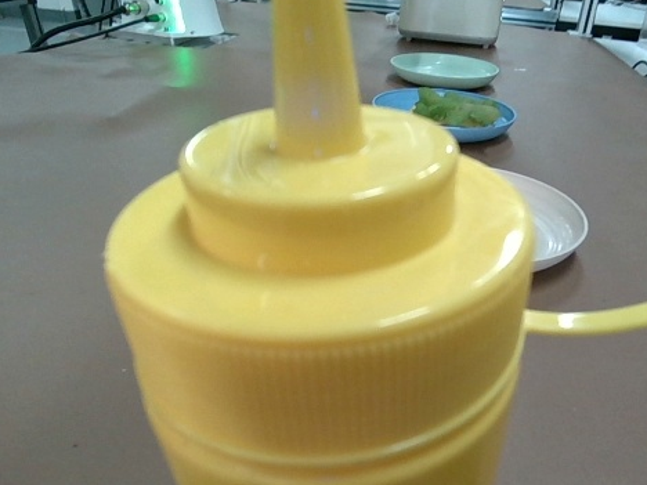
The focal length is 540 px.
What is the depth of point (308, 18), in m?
0.061
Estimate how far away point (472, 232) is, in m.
0.071
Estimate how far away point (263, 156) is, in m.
0.068
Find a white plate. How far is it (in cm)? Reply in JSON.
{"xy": [560, 221], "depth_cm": 48.8}
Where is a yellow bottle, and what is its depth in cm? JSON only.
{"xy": [318, 283], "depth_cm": 6.3}
